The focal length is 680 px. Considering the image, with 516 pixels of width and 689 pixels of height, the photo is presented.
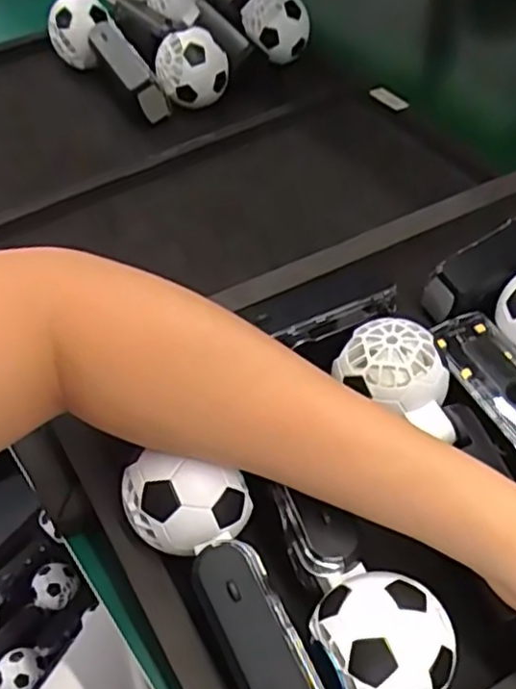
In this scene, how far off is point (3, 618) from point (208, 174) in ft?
2.371

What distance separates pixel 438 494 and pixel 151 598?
0.505ft

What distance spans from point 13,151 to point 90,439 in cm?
40.7

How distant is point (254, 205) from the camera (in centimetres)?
59.4

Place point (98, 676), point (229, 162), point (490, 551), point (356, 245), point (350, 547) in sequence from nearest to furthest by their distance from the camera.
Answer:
point (490, 551) < point (350, 547) < point (356, 245) < point (98, 676) < point (229, 162)

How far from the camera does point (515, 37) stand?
1.667m

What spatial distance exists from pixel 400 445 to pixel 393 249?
222 millimetres

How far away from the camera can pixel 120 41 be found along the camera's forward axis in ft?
2.282

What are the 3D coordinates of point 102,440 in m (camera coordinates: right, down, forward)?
(-0.084, 0.053, 0.369)

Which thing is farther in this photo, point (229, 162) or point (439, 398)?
point (229, 162)

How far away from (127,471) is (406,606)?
0.145 m

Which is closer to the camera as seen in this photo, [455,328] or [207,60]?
[455,328]

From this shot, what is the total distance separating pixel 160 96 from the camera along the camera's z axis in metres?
0.669

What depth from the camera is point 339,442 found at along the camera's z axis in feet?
0.951

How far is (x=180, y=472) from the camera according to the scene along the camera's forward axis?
31.3 centimetres

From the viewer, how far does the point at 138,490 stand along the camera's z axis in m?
0.318

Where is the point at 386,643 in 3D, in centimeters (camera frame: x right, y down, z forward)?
(5.3, 12.3, 26.7)

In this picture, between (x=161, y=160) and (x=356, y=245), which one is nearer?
(x=356, y=245)

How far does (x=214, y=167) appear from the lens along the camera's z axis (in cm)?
63.1

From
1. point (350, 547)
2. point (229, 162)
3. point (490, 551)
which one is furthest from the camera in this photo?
point (229, 162)

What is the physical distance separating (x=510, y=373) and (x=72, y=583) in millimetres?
792

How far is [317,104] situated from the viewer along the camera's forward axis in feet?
2.215

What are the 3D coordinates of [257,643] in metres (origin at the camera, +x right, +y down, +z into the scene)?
(-0.001, 0.129, 0.282)
